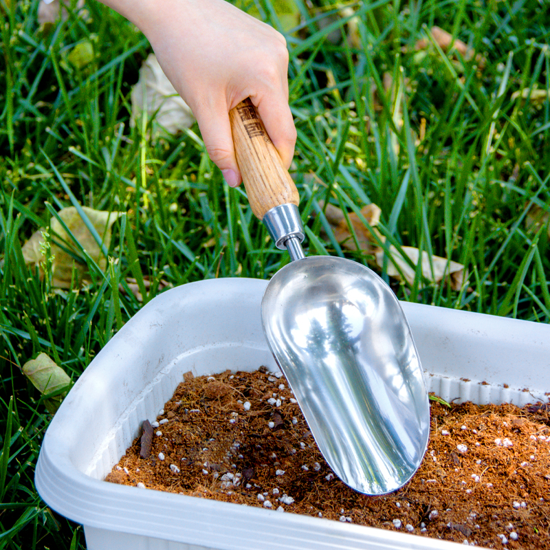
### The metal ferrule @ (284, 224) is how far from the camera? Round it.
Maybe 56 cm.

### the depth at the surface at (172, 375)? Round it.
Looks like 61 cm.

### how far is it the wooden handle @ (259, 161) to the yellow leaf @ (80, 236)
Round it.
It's about 24 cm.

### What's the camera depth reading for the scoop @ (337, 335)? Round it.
Looks like 56 cm.

